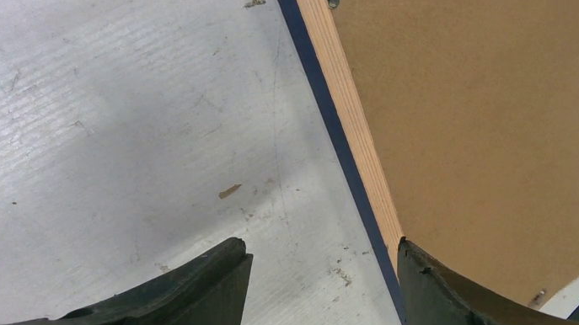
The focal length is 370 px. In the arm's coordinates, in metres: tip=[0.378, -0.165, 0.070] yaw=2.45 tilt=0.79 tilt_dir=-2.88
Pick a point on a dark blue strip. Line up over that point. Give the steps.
Dark blue strip: pixel (339, 133)
Going straight down, the gripper lands at: (270, 210)
Offset right in the image ≈ 0.042 m
Offset up in the image ≈ 0.040 m
Image right, in the arm's axes = (cos(yaw), sin(yaw)) = (cos(2.45), sin(2.45)) = (-0.770, 0.638)
Image up, in the arm's axes = (-sin(yaw), cos(yaw)) = (-0.638, -0.770)
Move = offset right × image right + offset up × image up = 0.042 × (-0.770, 0.638) + 0.040 × (-0.638, -0.770) = (-0.058, -0.004) m
New position = tip + move = (0.378, -0.165) + (-0.058, -0.004) = (0.320, -0.169) m
Distance to move = √((-0.058)² + (-0.004)²) = 0.058 m
Lined up already (within 0.02 m)? 0.058 ≥ 0.02, so no
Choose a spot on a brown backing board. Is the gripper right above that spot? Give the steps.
Brown backing board: pixel (510, 98)
Going straight down, the gripper lands at: (270, 210)
Offset right in the image ≈ 0.179 m
Offset up in the image ≈ 0.061 m
Image right, in the arm's axes = (cos(yaw), sin(yaw)) = (cos(2.45), sin(2.45)) = (-0.770, 0.638)
Image up, in the arm's axes = (-sin(yaw), cos(yaw)) = (-0.638, -0.770)
Move = offset right × image right + offset up × image up = 0.179 × (-0.770, 0.638) + 0.061 × (-0.638, -0.770) = (-0.177, 0.067) m
New position = tip + move = (0.378, -0.165) + (-0.177, 0.067) = (0.201, -0.098) m
Distance to move = √((-0.177)² + 0.067²) = 0.189 m
Lined up (within 0.02 m)? 0.189 ≥ 0.02, so no
